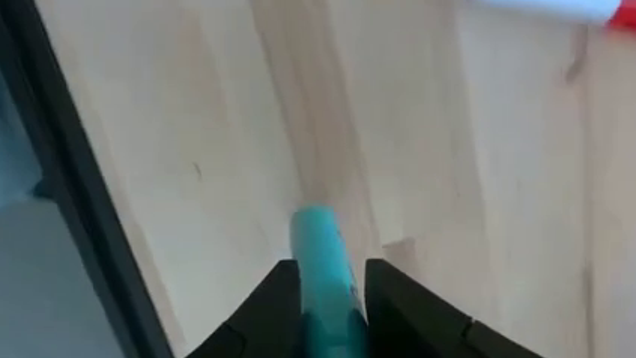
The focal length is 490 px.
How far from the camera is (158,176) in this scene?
17.6 cm

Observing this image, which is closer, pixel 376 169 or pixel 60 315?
pixel 376 169

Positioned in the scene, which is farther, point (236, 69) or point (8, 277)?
point (8, 277)

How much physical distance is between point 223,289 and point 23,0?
0.400 ft

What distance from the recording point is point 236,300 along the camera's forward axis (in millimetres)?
192

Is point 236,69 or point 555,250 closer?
point 236,69

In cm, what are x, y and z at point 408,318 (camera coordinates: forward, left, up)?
(8.0, -1.5, -2.3)

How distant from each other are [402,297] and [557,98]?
132 millimetres

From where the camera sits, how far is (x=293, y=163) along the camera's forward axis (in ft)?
0.594

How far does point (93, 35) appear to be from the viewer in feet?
0.532

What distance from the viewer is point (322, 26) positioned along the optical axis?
0.559ft

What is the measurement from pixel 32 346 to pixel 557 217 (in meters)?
1.138

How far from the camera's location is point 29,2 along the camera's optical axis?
0.516 feet

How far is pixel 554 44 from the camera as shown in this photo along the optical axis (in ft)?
0.594

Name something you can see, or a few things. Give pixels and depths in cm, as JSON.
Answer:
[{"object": "teal marker", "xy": [327, 330], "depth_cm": 9.1}]

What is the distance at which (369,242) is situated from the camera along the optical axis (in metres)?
0.192

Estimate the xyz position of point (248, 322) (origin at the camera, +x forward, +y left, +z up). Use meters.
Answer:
(0.075, 0.011, -0.023)

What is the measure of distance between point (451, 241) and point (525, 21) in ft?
0.276
